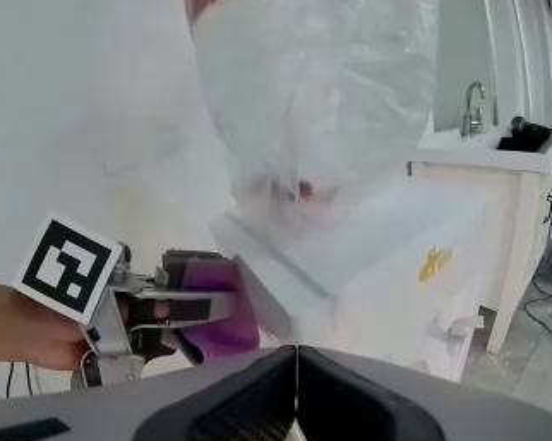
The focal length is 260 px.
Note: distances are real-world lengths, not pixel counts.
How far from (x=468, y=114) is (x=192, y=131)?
1.222m

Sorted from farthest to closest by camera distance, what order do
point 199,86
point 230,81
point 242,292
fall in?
1. point 199,86
2. point 242,292
3. point 230,81

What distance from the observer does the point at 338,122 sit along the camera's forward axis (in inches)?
7.81

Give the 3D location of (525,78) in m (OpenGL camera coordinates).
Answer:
(2.173, 1.276, -1.501)

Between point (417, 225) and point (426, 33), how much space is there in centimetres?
17.4

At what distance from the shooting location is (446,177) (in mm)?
776

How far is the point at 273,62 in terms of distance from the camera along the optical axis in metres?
0.184

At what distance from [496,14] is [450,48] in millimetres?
1100

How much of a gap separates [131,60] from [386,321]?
0.671 meters

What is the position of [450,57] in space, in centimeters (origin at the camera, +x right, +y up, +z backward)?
(97.8, 94.4, -113.7)

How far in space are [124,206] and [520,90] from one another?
2741mm

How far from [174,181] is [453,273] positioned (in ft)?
1.894

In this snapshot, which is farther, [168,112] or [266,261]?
[168,112]

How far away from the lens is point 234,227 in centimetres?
33.4

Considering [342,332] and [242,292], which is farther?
[242,292]

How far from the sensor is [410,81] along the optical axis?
0.188m

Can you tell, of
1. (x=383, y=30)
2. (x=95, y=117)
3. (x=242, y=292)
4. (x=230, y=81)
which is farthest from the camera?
(x=95, y=117)

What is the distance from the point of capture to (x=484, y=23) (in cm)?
132.8

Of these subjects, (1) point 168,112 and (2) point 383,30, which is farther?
(1) point 168,112

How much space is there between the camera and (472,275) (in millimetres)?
259

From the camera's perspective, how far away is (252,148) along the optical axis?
24.4 centimetres

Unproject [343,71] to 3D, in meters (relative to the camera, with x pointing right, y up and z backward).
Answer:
(0.050, 0.116, -0.178)

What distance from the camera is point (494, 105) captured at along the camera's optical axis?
1.588m
